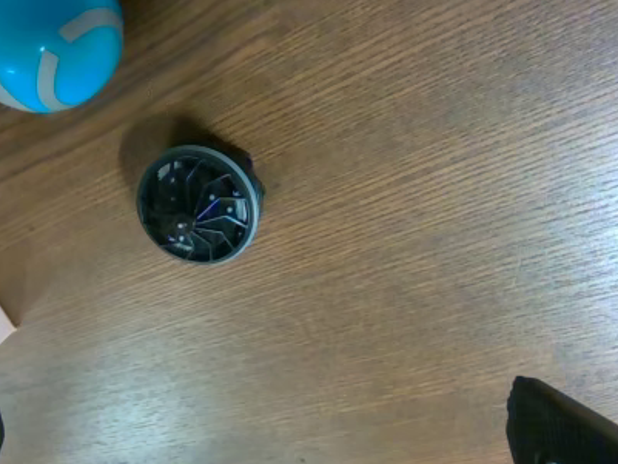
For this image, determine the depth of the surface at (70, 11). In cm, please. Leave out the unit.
14.8
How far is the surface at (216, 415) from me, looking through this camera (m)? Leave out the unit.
0.280
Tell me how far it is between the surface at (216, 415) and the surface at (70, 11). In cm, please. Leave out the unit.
21.9
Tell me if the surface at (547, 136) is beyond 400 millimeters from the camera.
No.
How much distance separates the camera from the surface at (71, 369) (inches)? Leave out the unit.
11.0
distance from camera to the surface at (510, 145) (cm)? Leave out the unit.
20.0
